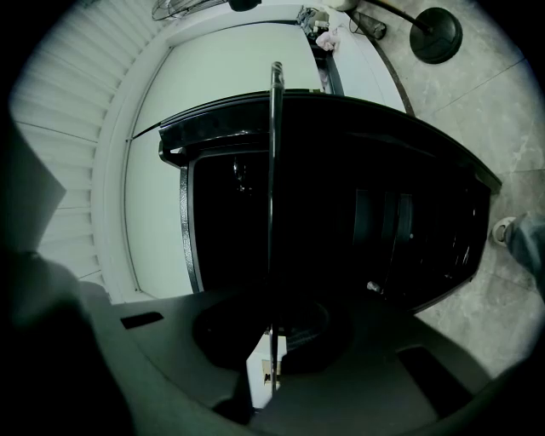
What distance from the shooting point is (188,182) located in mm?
196

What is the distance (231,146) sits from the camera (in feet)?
0.596

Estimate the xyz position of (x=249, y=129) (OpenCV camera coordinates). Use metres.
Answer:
(-0.031, -0.110, 0.143)

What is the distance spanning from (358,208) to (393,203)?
6.55 inches

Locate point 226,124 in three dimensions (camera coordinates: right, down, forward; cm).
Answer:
(-6.3, -11.7, 14.0)

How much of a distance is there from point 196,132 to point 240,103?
7.4 centimetres

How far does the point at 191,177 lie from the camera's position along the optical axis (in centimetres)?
19.5

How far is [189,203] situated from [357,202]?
527 mm

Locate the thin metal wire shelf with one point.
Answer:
(175, 9)

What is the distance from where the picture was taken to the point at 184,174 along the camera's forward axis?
196 millimetres

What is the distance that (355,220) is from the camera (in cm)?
45.5

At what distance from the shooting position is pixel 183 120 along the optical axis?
12.9 cm

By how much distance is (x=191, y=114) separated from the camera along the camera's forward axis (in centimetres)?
12.6

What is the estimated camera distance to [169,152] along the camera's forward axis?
165mm
